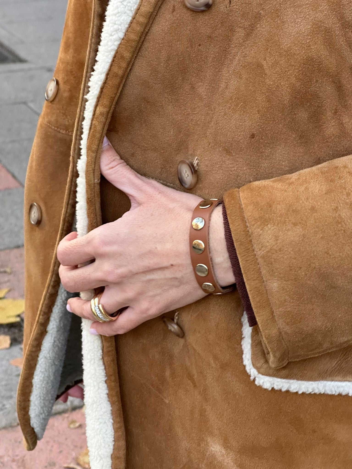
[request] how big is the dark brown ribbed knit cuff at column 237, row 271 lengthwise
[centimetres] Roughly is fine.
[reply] 8 centimeters.
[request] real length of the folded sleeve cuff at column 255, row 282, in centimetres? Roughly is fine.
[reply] 11 centimeters.
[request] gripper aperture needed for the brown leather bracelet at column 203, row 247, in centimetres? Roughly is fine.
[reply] 1 centimeter.
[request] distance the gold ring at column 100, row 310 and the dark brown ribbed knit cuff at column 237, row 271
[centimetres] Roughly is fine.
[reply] 11 centimeters.
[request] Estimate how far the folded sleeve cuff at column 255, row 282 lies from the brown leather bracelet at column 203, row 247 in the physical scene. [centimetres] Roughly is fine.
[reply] 4 centimeters.
